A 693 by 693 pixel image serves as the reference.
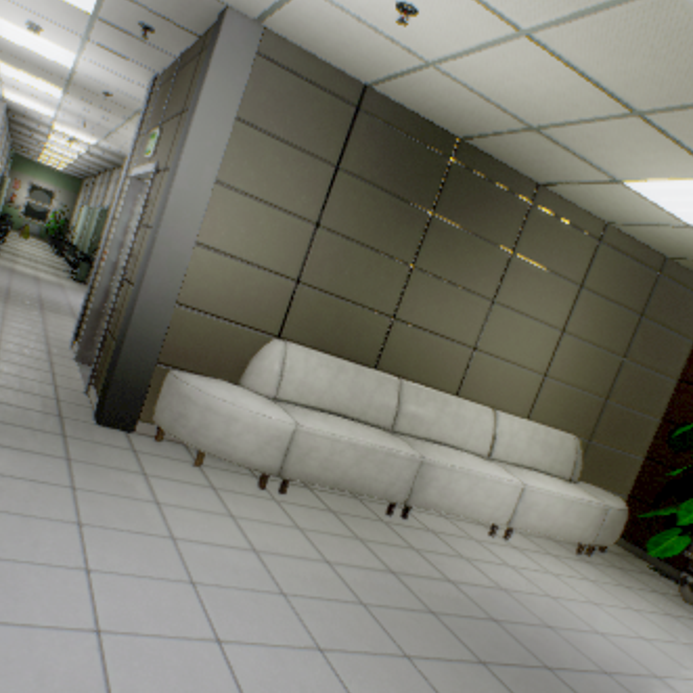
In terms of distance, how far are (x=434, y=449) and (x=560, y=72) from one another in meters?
3.16

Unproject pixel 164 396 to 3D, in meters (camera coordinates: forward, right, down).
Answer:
(5.35, -1.46, 0.43)

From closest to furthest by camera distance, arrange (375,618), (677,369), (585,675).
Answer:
(375,618) < (585,675) < (677,369)

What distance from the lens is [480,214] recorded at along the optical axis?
6.44 meters

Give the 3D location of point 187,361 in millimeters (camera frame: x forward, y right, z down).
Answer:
(5512, -1305, 146)

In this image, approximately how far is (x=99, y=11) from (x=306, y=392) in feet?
13.1

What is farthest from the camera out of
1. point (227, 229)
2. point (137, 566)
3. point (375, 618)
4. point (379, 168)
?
point (379, 168)

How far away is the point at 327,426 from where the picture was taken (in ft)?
17.4

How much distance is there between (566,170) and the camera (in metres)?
5.96

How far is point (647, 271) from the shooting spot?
7480 mm

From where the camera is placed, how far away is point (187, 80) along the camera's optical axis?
6.06 metres

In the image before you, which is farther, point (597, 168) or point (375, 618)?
point (597, 168)

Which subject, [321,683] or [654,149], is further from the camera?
[654,149]

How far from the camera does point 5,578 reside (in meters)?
2.64

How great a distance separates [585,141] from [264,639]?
421cm

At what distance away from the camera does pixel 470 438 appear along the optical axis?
21.6ft

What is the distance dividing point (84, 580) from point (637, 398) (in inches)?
266

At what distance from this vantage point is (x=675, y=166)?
5.00 m

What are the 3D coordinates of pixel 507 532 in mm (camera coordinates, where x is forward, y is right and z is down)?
(6264, 1545, 1806)

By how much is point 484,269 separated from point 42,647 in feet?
17.2

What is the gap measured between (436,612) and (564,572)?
2.45 metres

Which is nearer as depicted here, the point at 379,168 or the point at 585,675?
the point at 585,675

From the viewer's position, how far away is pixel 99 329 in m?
7.44
